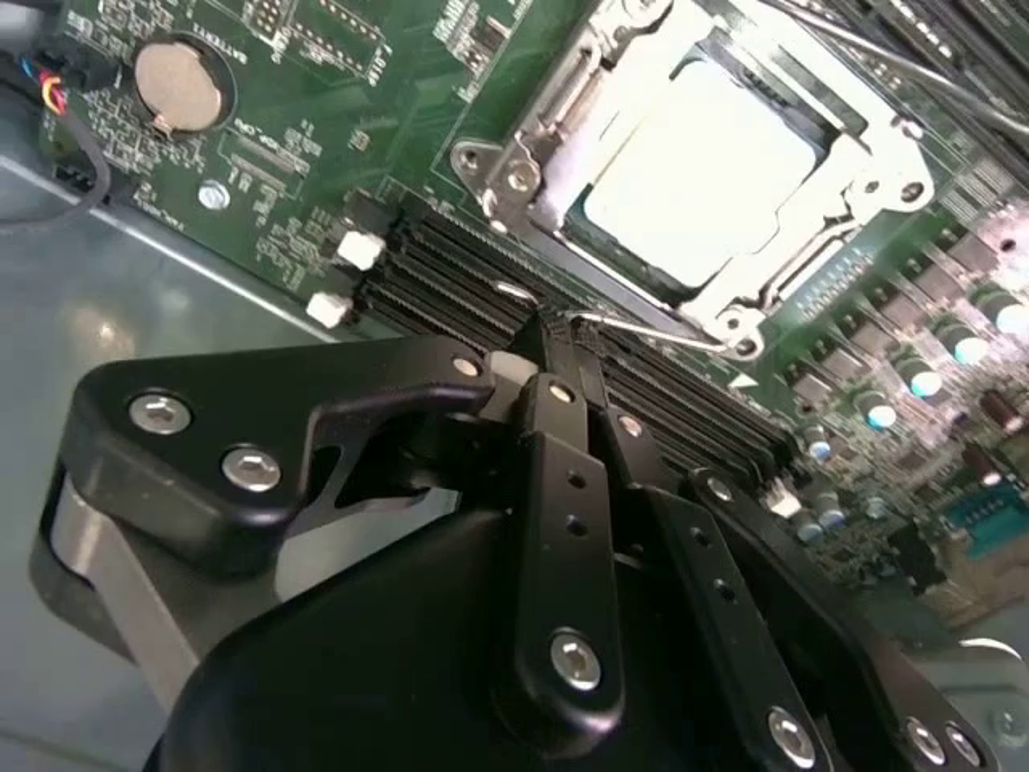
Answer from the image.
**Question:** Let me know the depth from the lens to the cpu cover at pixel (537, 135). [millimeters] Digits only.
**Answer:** 149

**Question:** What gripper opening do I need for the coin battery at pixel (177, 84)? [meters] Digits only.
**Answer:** 0.023

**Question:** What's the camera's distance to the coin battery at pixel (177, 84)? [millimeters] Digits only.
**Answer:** 147

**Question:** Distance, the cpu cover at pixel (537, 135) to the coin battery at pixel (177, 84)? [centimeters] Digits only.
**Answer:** 8.5

